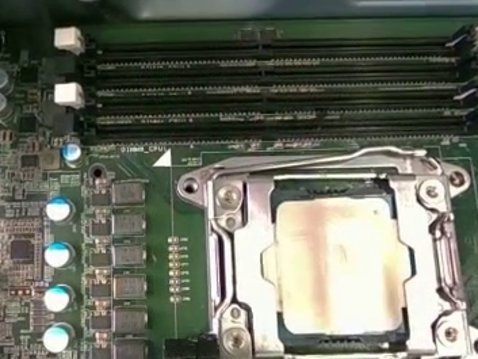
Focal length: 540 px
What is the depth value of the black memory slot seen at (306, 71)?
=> about 19.5 cm
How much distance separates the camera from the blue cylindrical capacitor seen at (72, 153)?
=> about 18.1 cm
